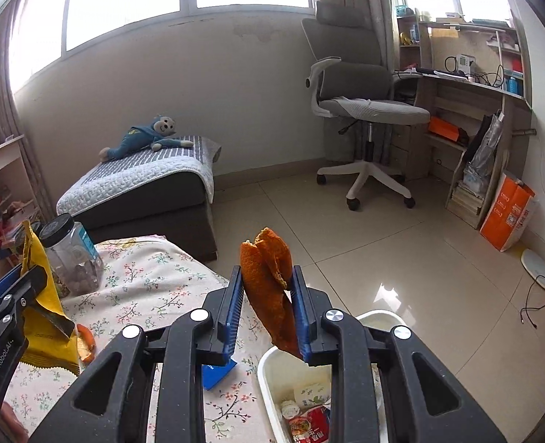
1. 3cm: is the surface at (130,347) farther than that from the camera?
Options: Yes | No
Yes
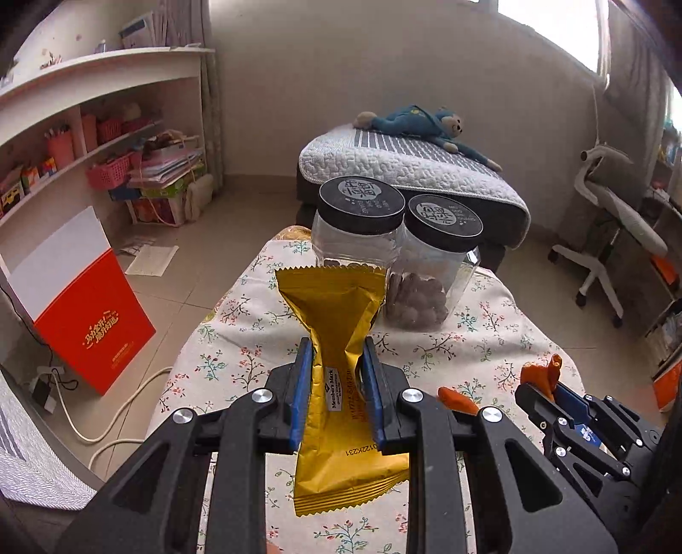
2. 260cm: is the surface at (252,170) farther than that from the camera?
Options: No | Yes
No
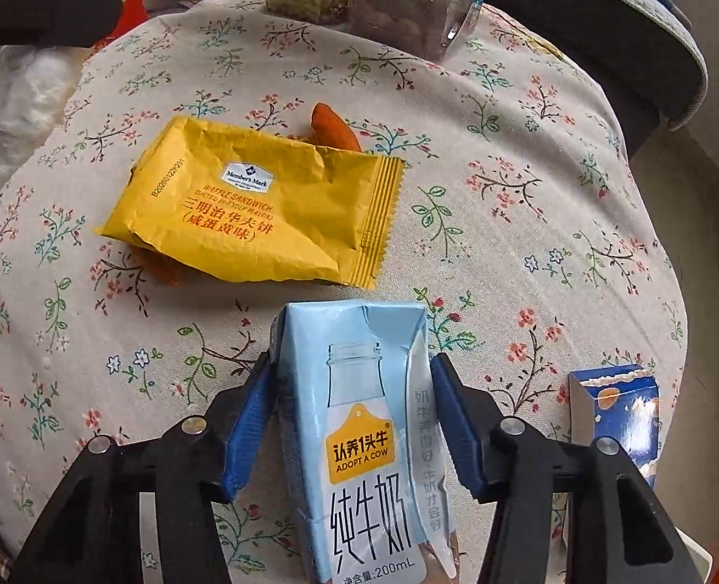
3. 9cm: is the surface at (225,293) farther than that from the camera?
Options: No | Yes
Yes
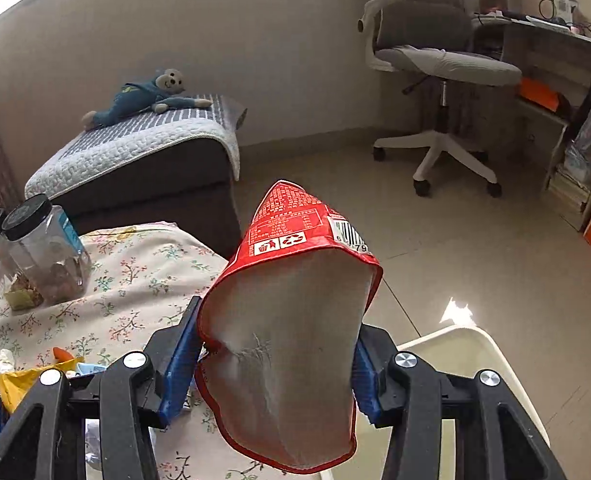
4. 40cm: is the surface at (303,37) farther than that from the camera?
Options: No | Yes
Yes
